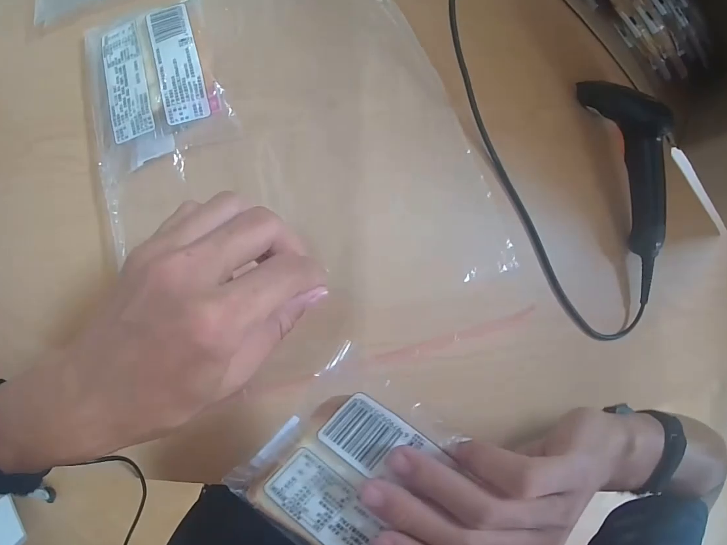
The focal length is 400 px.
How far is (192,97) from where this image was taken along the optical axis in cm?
24.8

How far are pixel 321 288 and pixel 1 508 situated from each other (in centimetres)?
146.9

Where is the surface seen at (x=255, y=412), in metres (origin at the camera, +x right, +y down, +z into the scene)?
(-0.076, 0.103, 0.274)

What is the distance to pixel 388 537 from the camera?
0.516 ft

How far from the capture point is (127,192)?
245 mm

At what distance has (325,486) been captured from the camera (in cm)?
18.1

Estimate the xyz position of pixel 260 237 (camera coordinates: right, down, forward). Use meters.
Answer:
(-0.045, -0.016, 0.174)

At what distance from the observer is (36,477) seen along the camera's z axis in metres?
0.14

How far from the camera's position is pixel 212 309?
141 millimetres

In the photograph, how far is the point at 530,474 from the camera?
5.64 inches

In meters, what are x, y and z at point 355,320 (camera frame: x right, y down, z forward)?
(-0.005, 0.034, 0.284)

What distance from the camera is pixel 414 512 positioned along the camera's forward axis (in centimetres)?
15.7

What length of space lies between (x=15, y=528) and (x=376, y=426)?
58.86 inches

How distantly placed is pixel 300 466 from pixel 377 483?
0.138ft

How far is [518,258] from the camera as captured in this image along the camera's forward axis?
0.998ft
